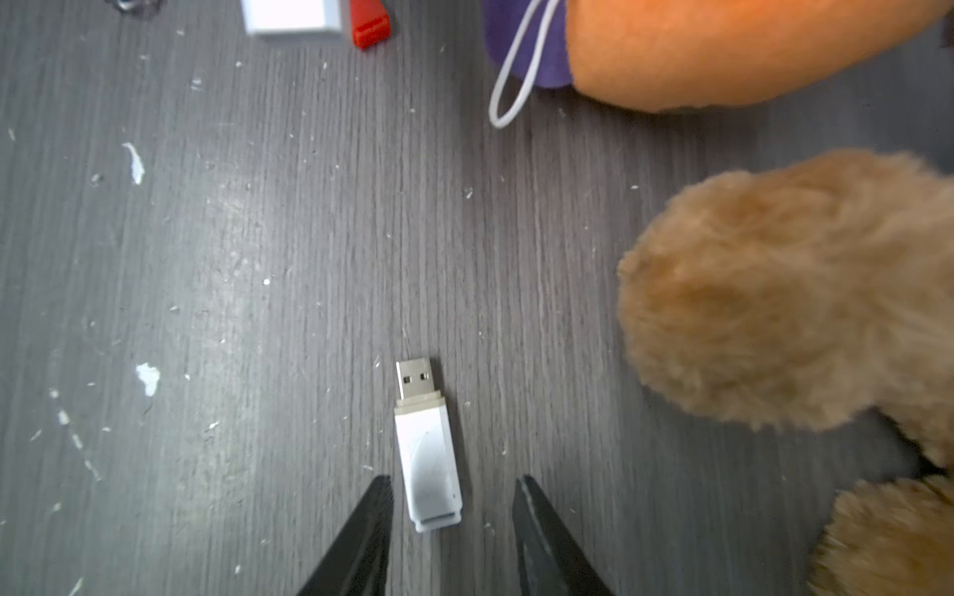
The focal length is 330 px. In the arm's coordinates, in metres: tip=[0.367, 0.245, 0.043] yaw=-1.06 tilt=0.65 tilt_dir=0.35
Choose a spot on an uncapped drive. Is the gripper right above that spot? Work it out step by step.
Uncapped drive: pixel (421, 443)
Going straight down, the gripper lands at: (455, 470)
Offset right in the picture ~ -0.012 m
Offset up in the picture ~ 0.009 m
Picture right, in the arm's axes = (cos(yaw), sin(yaw)) = (cos(-1.06), sin(-1.06)) = (0.489, -0.872)
Picture up, in the arm's axes = (-sin(yaw), cos(yaw)) = (0.872, 0.489)
Move = offset right * picture right + offset up * picture up = -0.012 * (0.489, -0.872) + 0.009 * (0.872, 0.489) = (0.002, 0.015) m
Target = tip + move = (0.367, 0.245) + (0.002, 0.015) = (0.369, 0.260) m
Length of the move = sqrt(0.002**2 + 0.015**2) = 0.015 m
Lined up (within 0.02 m)? 0.015 < 0.02, so yes
